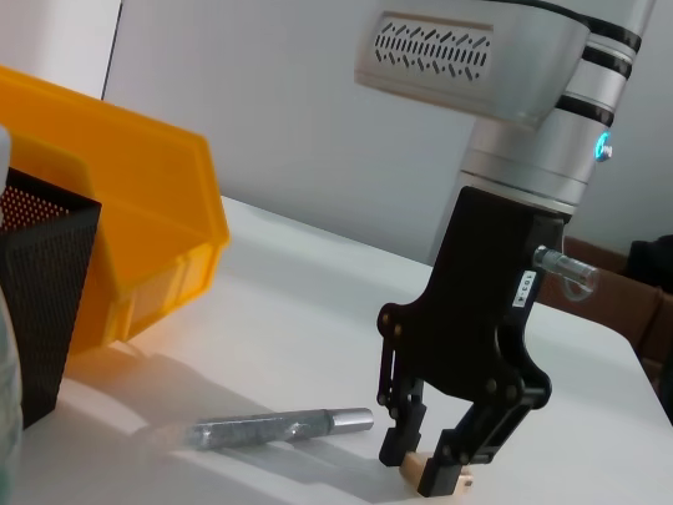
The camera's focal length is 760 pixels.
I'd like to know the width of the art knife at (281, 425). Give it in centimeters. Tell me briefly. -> roughly 1.5 cm
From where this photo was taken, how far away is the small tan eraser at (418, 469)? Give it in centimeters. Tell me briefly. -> Somewhere near 38.9 cm.
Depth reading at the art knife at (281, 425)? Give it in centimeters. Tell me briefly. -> That's 40.0 cm.
